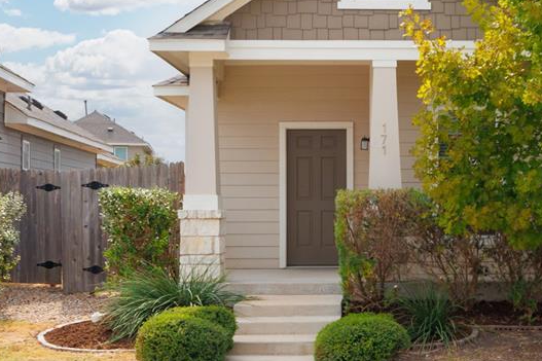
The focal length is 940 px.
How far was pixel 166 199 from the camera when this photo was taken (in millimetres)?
13174

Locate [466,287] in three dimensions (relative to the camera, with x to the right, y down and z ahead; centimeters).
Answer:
(242, 133, 1153)

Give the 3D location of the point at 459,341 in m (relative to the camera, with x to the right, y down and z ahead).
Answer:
(2.12, 1.82, 10.53)

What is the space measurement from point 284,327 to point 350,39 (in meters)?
4.04

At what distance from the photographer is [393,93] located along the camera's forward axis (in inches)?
495

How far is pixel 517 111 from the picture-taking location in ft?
31.4

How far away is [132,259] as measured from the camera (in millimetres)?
12843

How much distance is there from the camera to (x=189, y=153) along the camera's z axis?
499 inches

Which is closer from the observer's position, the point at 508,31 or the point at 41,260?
the point at 508,31

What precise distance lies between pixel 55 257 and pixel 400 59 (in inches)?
275

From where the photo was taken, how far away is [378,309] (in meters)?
11.3

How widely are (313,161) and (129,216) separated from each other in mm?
3359

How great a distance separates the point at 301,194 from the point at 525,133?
19.4 feet

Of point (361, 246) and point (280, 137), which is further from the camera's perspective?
point (280, 137)

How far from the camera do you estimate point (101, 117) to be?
52898 mm

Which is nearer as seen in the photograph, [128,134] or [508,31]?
[508,31]

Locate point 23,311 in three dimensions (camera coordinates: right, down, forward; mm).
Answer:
(-3504, 1847, 13786)

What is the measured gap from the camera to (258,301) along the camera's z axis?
11849 millimetres

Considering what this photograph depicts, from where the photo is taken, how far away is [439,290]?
11.4 m

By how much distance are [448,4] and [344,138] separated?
309 centimetres

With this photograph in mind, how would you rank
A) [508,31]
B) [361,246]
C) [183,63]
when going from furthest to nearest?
[183,63]
[361,246]
[508,31]

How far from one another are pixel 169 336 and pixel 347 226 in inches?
115

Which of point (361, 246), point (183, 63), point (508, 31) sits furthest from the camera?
point (183, 63)
